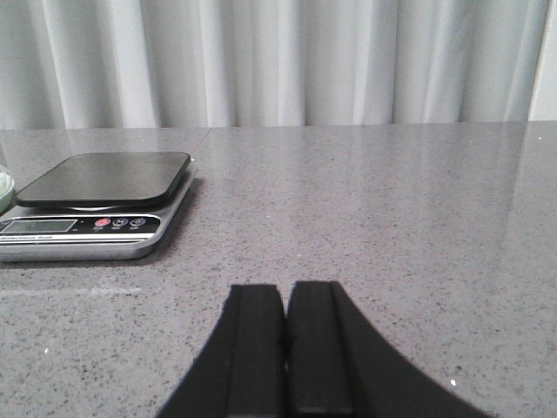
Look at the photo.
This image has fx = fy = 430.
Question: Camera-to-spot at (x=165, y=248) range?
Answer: 36.2 centimetres

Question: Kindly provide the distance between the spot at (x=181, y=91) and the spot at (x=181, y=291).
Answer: 56.5 centimetres

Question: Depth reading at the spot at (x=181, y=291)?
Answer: 30.4 centimetres

